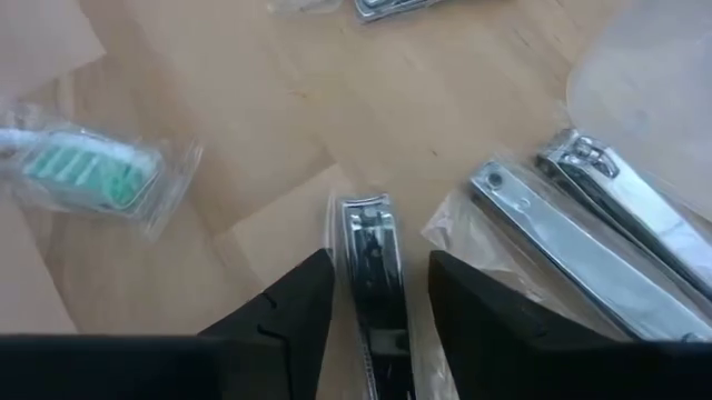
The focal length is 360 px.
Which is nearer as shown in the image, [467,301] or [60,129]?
[467,301]

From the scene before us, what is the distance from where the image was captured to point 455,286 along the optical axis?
3.26 inches

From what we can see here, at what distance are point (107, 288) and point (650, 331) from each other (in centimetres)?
14.6

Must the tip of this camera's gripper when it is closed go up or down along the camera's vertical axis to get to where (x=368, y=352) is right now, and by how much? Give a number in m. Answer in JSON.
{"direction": "down", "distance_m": 0.021}

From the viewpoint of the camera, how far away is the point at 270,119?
107 millimetres

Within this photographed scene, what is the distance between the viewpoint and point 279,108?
0.108 meters

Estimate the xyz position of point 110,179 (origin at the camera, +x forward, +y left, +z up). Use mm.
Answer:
(100, 68, 6)

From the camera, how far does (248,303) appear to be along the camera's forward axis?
0.070 m

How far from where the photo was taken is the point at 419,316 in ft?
0.315

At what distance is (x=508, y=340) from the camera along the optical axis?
61mm

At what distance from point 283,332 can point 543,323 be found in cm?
4.5

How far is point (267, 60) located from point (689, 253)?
13.5 centimetres

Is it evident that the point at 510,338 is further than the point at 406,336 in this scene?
No

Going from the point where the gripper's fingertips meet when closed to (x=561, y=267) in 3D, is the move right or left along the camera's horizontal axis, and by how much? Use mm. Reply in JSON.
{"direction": "right", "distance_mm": 47}

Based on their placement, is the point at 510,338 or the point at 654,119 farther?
the point at 654,119

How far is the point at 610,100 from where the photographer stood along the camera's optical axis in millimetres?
111

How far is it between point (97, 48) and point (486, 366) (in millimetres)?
137

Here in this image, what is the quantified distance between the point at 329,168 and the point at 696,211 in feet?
0.352

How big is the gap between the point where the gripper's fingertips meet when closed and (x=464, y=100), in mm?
55

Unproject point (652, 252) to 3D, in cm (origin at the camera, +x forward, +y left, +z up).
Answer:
(10.0, -8.4, -1.4)

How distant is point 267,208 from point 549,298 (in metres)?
0.081

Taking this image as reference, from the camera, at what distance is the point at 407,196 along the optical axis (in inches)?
4.06

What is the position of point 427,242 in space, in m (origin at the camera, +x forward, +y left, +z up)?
(0.100, -0.021, -0.011)

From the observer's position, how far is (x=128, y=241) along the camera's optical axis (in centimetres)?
9.9

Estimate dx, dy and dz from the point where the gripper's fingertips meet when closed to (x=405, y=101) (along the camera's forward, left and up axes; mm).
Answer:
(0, -5, 49)
